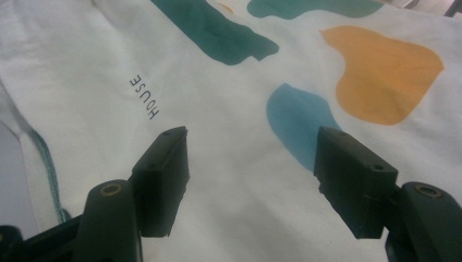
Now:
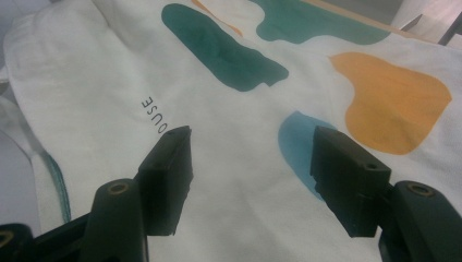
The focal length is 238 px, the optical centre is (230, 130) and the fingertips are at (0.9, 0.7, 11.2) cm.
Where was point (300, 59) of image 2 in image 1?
[291, 34]
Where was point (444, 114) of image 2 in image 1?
[435, 83]
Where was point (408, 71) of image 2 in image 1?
[400, 42]
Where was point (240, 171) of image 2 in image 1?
[228, 144]
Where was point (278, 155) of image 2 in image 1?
[266, 127]
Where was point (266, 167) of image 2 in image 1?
[254, 139]
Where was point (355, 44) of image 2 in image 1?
[348, 17]
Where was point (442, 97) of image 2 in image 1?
[434, 67]
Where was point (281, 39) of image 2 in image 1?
[273, 15]
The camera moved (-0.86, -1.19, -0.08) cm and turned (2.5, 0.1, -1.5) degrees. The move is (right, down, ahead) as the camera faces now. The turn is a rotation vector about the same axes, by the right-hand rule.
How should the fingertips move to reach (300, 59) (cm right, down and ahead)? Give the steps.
Same point in image 1: (291, 34)
Lens distortion: small
Corrected for the turn = (291, 34) rotated by (-2.5, -0.1, 1.5) degrees = (292, 47)
Shift in y = 47 - 59 = -12 px
Pixels from centre = 47 - 130 = -83 px
Depth = (focal length · move down - pixels from centre · move ahead) / shift = (238 · (-1.19) - (-83) · (-0.08)) / (-12) = (-283.22 - 6.64) / (-12) = -289.86 / (-12) = 24.2 cm
Right of the camera = (x - centre x) · depth / focal length = (300 - 230) · 24.2 / 238 = 7.1 cm
Down from the camera = (y - centre y) · depth / focal length = (59 - 130) · 24.2 / 238 = -7.2 cm
From the fingertips = (right, down, depth) - fingertips = (7.1, -7.2, 24.2) - (0.9, 0.7, 11.2) = (6.2, -7.9, 13.0) cm
Between the fingers? no
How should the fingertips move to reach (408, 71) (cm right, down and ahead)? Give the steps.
Same point in image 1: (400, 42)
Lens distortion: small
Corrected for the turn = (400, 42) rotated by (-2.5, -0.1, 1.5) degrees = (399, 58)
Shift in y = 58 - 71 = -13 px
Pixels from centre = 58 - 130 = -72 px
Depth = (focal length · move down - pixels from centre · move ahead) / shift = (238 · (-1.19) - (-72) · (-0.08)) / (-13) = (-283.22 - 5.76) / (-13) = -288.98 / (-13) = 22.2 cm
Right of the camera ≈ 16.8 cm
Down from the camera ≈ -5.6 cm
From the fingertips = (right, down, depth) - fingertips = (16.8, -5.6, 22.2) - (0.9, 0.7, 11.2) = (15.9, -6.3, 11.0) cm
Between the fingers? no
